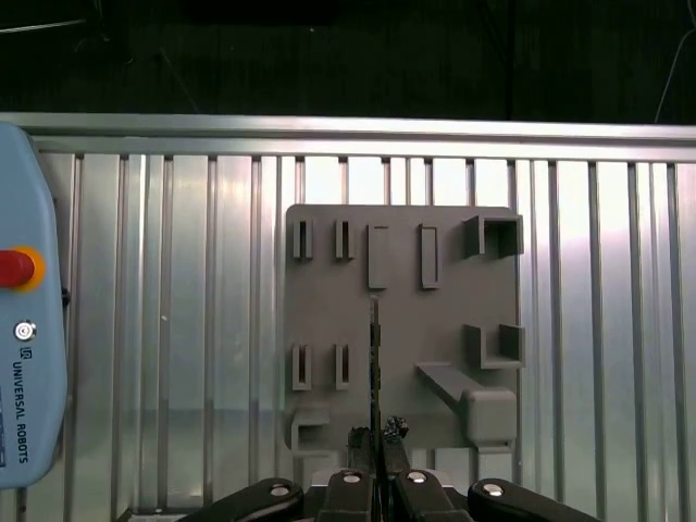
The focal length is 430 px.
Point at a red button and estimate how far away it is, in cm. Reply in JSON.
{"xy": [15, 263], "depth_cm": 32.3}
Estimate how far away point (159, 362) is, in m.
0.377
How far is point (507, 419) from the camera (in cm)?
24.6
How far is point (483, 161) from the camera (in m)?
0.402
